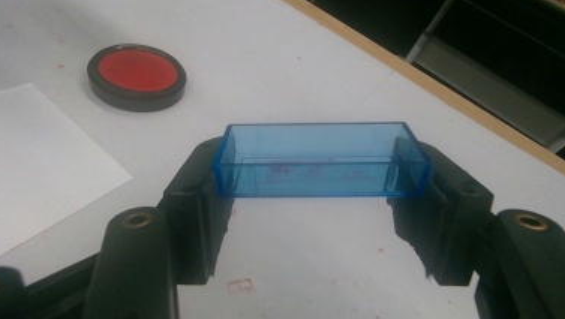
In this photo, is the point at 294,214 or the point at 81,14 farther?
the point at 81,14

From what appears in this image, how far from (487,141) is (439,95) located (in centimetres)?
10.4

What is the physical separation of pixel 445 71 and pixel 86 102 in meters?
1.62

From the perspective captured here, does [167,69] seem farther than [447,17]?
No

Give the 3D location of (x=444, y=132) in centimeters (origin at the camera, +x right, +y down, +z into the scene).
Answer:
(17.4, -2.9, 34.7)

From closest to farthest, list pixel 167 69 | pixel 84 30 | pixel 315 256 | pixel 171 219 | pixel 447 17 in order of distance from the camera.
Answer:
pixel 171 219 < pixel 315 256 < pixel 167 69 < pixel 84 30 < pixel 447 17

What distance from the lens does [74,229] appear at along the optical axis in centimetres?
16.7

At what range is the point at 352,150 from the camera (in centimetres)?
8.5

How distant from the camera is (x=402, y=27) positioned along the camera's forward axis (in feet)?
5.07

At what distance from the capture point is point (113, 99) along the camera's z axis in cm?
22.4

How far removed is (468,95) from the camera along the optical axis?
150.6 centimetres

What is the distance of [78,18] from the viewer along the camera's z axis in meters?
0.28

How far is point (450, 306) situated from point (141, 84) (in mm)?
256

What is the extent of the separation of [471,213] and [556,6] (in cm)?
117.4

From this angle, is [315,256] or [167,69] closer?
[315,256]

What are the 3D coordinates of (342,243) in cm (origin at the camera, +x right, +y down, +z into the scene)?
(3.9, 5.4, 21.2)

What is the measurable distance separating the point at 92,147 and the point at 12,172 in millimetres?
41

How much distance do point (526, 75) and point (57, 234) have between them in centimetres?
168.4

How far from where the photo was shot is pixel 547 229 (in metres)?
0.06

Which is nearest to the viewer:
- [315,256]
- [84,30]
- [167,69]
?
[315,256]

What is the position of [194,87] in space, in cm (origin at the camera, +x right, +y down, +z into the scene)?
(-7.3, -6.0, 27.0)

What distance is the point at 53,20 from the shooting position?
0.27m

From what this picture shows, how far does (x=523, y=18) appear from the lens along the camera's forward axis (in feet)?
4.14
